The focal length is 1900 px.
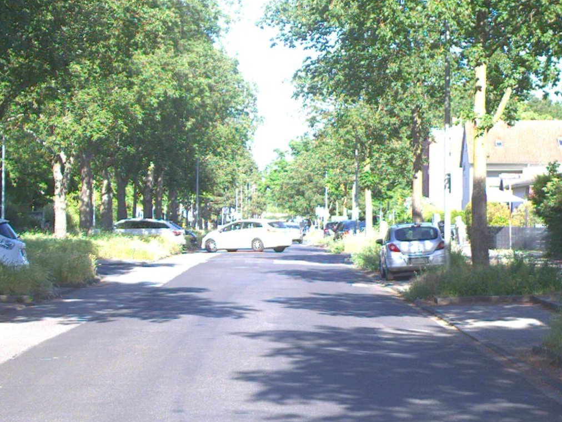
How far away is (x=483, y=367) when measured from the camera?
2065cm

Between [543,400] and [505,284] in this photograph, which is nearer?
[543,400]

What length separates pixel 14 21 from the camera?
117 feet

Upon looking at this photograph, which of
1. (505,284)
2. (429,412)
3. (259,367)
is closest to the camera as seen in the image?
(429,412)

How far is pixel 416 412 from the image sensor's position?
615 inches

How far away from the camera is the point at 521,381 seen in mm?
19706

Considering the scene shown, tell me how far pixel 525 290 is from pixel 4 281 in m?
9.63

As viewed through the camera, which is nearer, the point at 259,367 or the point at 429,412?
the point at 429,412

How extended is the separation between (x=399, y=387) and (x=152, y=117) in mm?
55733

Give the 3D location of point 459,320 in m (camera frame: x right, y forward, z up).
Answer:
(2.92, 31.06, -1.78)

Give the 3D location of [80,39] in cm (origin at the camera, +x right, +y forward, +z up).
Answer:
(-447, 4236, 379)

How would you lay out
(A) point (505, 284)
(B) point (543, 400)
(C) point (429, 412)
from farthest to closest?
1. (A) point (505, 284)
2. (B) point (543, 400)
3. (C) point (429, 412)

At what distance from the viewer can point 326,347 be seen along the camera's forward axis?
2317 cm

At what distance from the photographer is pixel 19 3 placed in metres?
31.4

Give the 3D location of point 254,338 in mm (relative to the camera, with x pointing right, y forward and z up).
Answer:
(-348, 24325, -1619)

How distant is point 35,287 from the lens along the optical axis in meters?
35.2

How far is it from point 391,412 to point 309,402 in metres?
0.93

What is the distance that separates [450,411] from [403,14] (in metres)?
21.4

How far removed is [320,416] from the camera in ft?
49.6

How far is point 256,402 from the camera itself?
15814 mm

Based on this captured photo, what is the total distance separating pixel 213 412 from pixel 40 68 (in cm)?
2890

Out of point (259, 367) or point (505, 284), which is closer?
point (259, 367)

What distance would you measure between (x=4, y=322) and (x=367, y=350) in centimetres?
754
